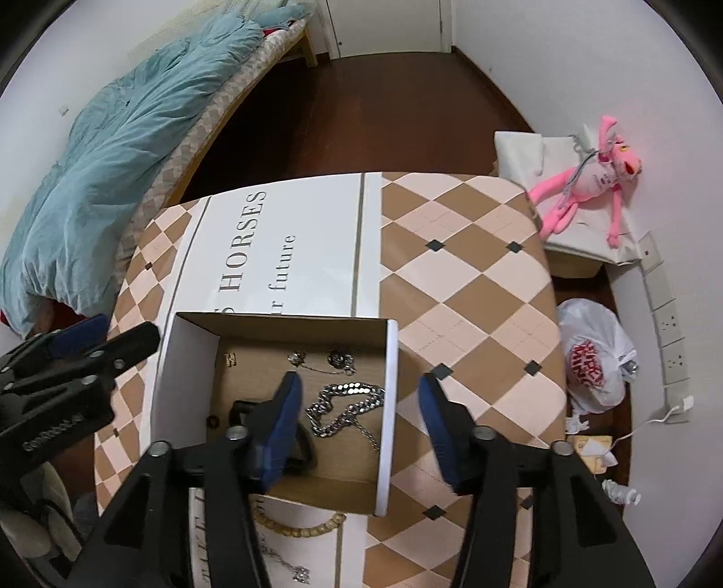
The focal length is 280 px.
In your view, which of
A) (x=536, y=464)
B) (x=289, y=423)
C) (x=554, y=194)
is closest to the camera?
(x=536, y=464)

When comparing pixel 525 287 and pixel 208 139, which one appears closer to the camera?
pixel 525 287

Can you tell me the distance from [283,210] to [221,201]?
0.368 feet

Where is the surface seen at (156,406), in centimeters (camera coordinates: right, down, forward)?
(-15.8, 7.8, 16.4)

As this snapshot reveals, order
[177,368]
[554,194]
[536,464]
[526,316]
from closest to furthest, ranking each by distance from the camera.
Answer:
[536,464]
[177,368]
[526,316]
[554,194]

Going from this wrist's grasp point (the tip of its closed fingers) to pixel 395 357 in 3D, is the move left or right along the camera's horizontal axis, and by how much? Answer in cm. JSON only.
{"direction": "right", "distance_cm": 2.0}

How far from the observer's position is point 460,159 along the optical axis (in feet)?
3.002

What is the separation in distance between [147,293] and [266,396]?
24.2 centimetres

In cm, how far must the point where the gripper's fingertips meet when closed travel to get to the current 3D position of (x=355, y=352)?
10.1

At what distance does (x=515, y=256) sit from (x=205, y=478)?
0.288 metres

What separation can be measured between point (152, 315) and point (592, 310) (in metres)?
0.868

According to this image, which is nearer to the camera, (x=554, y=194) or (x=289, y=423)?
(x=289, y=423)

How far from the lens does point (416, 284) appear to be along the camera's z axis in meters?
0.248

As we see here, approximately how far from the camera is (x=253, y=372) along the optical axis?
9.36 inches

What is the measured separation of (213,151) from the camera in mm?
1178

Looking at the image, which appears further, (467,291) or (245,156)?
(245,156)

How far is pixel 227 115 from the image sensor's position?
2.096 ft

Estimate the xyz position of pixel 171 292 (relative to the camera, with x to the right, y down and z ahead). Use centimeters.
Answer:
(-23.6, -1.8, 29.2)

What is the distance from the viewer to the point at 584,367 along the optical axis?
0.427m

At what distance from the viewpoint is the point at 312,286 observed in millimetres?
263

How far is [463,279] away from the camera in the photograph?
0.798 ft

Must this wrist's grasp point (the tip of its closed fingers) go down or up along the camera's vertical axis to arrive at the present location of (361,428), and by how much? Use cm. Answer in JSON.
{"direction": "down", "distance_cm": 6.0}

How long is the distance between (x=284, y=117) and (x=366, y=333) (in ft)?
4.905

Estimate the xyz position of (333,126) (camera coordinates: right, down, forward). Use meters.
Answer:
(-0.121, -0.835, 1.091)

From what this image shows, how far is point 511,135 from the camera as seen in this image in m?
0.634

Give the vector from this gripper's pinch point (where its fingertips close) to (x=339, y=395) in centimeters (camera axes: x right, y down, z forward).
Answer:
(-1.7, 3.6, 9.0)

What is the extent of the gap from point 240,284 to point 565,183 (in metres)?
0.767
